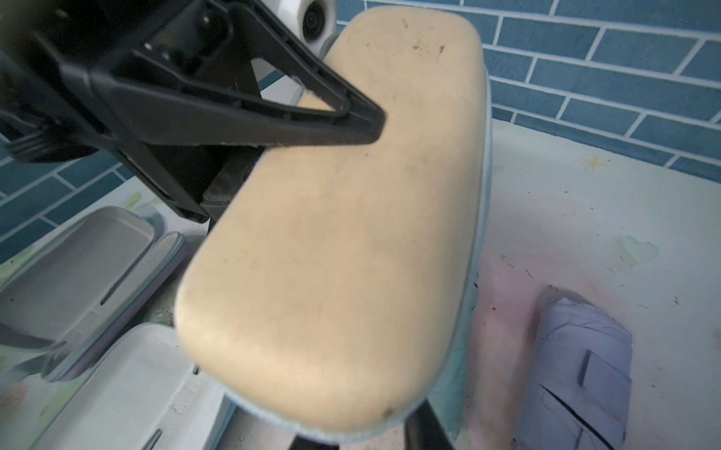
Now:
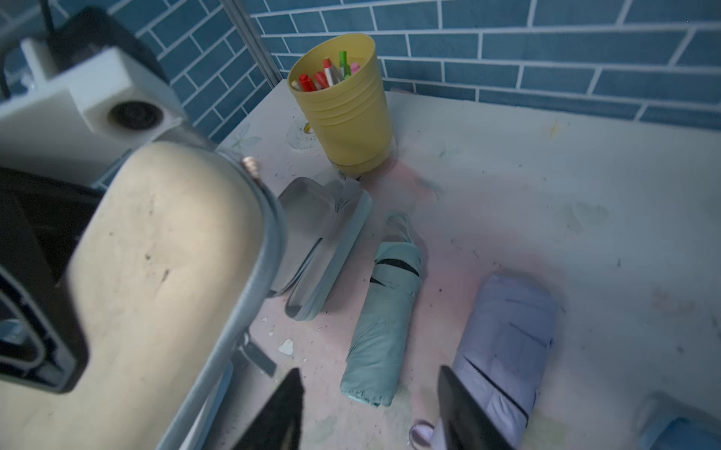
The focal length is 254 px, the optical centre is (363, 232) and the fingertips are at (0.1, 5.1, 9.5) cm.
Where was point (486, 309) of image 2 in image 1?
[561, 335]
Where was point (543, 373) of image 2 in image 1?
[629, 411]
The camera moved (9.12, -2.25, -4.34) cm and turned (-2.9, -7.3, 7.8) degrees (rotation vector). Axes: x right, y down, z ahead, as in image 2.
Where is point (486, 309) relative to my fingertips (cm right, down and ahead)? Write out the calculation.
In image 1: (561, 335)
Lens distortion: small
Corrected for the turn = (561, 335) rotated by (2.9, 7.3, -7.8) degrees = (628, 299)
Shift in x = 628 − 486 = 142 px
Pixels from centre = 628 − 363 = 265 px
Depth = (focal length × move right − pixels from centre × move ahead) ÷ shift = (254 × 9.12 − 265 × (-4.34)) ÷ 142 = (2316.48 − (-1150.1)) ÷ 142 = 3466.58 ÷ 142 = 24.4 cm
Right of the camera ≈ 11.8 cm
Down from the camera ≈ 6.9 cm
Offset = (right, down, depth) − fingertips = (11.8, 6.9, 24.4) − (0.1, 5.1, 9.5) = (11.7, 1.8, 14.9) cm
Is that point where the fingertips would close? no
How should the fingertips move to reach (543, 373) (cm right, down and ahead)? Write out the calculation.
In image 1: (629, 411)
Lens distortion: small
Corrected for the turn = (629, 411) rotated by (2.9, 7.3, -7.8) degrees = (722, 376)
Shift in x = 722 − 543 = 179 px
Pixels from centre = 722 − 363 = 359 px
Depth = (focal length × move right − pixels from centre × move ahead) ÷ shift = (254 × 9.12 − 359 × (-4.34)) ÷ 179 = (2316.48 − (-1558.06)) ÷ 179 = 3874.54 ÷ 179 = 21.6 cm
Right of the camera ≈ 15.3 cm
Down from the camera ≈ 11.1 cm
Offset = (right, down, depth) − fingertips = (15.3, 11.1, 21.6) − (0.1, 5.1, 9.5) = (15.2, 6.0, 12.1) cm
Is that point where the fingertips would close? no
